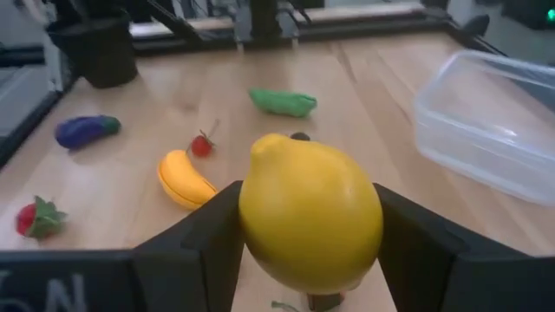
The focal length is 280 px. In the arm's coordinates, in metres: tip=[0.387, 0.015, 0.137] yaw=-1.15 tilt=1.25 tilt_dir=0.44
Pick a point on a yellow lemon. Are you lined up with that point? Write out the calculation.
Yellow lemon: pixel (310, 212)
Going straight down, the gripper lands at: (303, 202)
Error right in the image ≈ -0.001 m
Error up in the image ≈ -0.026 m
Image right, in the arm's axes = (cos(yaw), sin(yaw)) = (cos(-1.15), sin(-1.15)) = (0.408, -0.913)
Image up, in the arm's axes = (-sin(yaw), cos(yaw)) = (0.913, 0.408)
Move = error right · image right + error up · image up = -0.001 · (0.408, -0.913) + (-0.026) · (0.913, 0.408) = (-0.024, -0.010) m
Target = tip + move = (0.387, 0.015) + (-0.024, -0.010) = (0.363, 0.005) m
Distance to move = √((-0.024)² + (-0.010)²) = 0.026 m
Lined up (within 0.02 m)? 0.026 ≥ 0.02, so no
